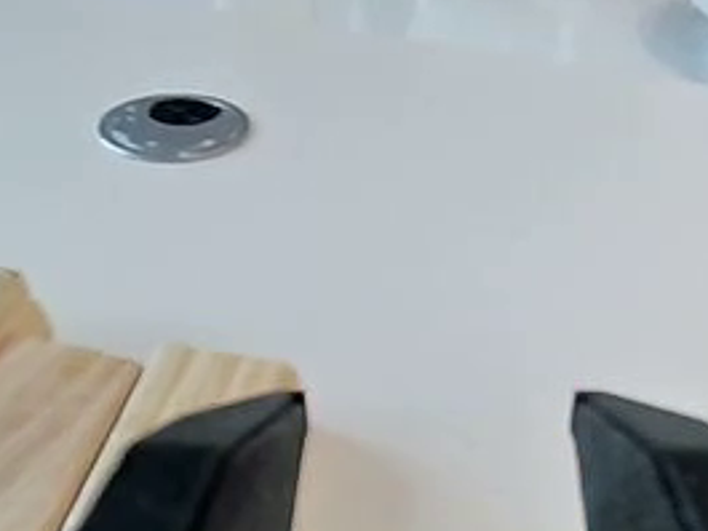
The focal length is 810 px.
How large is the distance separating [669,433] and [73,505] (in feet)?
0.407

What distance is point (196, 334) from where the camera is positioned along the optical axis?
0.768 feet

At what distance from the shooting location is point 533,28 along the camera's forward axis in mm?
464

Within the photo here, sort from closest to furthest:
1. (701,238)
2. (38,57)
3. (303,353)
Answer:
(303,353)
(701,238)
(38,57)

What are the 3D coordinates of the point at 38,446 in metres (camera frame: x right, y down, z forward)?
(-0.065, 0.038, 0.170)

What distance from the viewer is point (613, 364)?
0.224 meters

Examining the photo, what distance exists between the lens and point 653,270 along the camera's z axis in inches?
10.40

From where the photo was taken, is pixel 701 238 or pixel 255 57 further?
pixel 255 57

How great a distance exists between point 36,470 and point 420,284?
13.0cm

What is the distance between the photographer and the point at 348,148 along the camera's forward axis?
336 millimetres

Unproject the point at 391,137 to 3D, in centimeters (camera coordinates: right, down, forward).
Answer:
(1.6, -5.1, 34.4)

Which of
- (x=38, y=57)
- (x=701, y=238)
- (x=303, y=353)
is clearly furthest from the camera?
(x=38, y=57)

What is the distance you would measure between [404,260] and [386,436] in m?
0.082

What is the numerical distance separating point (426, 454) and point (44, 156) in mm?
204

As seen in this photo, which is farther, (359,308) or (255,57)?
(255,57)

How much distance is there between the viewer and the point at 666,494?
0.066 metres

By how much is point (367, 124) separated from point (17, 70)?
16.1 cm

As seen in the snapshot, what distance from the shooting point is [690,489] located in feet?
0.216

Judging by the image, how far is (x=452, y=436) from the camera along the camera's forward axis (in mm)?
199

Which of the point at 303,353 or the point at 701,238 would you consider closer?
the point at 303,353

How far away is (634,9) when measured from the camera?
0.500 metres

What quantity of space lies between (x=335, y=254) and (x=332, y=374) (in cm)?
6.1

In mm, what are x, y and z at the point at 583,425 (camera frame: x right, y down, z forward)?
(27, 19, 92)
